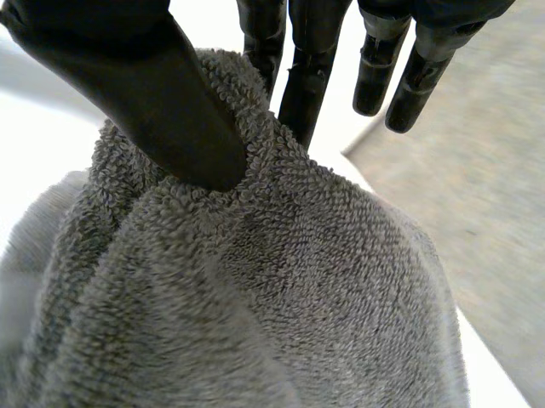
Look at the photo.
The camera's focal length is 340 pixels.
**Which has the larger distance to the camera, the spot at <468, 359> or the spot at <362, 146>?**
the spot at <362, 146>

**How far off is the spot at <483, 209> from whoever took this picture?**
59.8cm

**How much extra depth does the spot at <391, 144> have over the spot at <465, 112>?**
11.5cm

